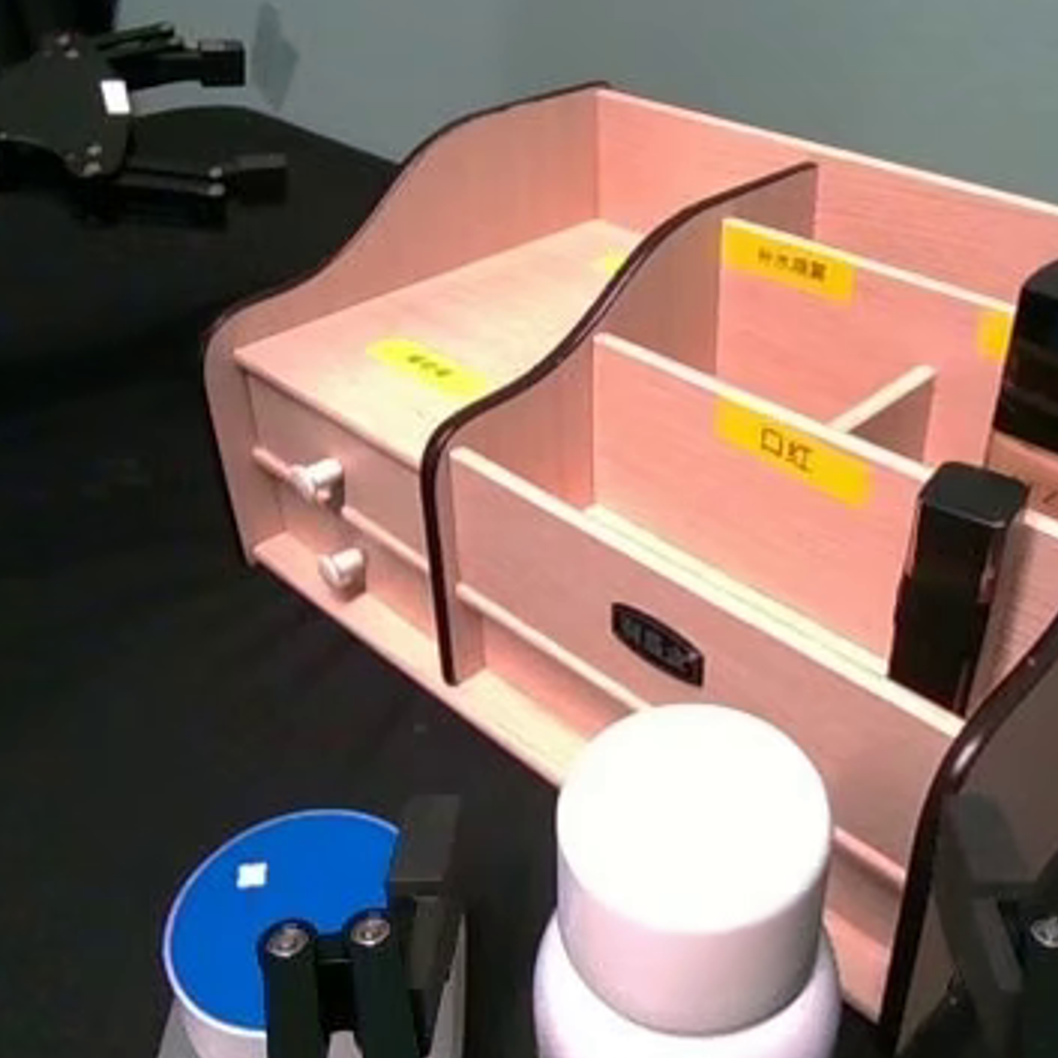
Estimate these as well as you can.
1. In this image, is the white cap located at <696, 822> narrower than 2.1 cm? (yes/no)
No.
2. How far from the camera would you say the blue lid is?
~24.8 cm.
